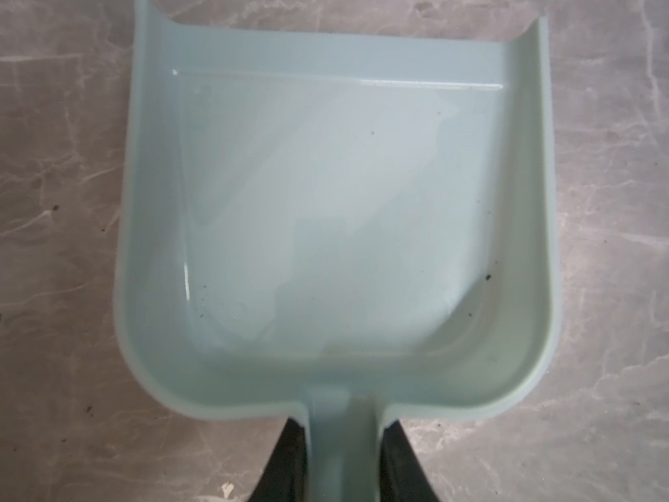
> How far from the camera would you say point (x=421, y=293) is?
Point (x=421, y=293) sits about 9 cm away.
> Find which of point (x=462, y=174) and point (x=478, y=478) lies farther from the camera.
It would be point (x=478, y=478).
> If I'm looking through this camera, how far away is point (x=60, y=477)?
Depth: 15 cm.
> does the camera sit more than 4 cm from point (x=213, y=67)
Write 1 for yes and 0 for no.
1
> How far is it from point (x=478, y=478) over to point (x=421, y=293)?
They're about 11 cm apart.
